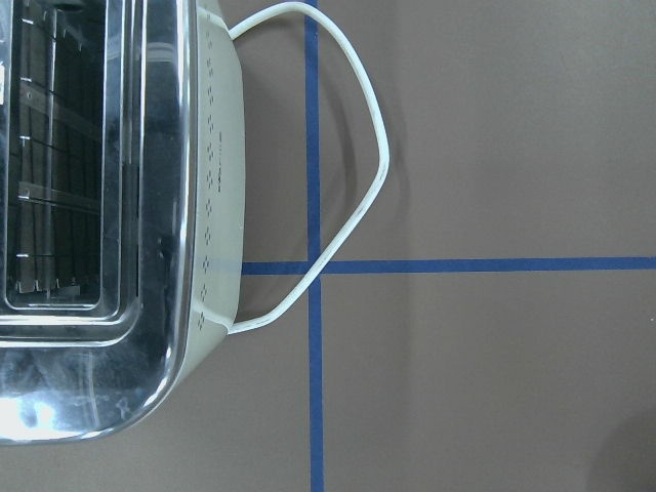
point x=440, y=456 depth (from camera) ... 38 cm.
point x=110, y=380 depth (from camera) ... 19 cm.
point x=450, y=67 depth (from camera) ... 38 cm.
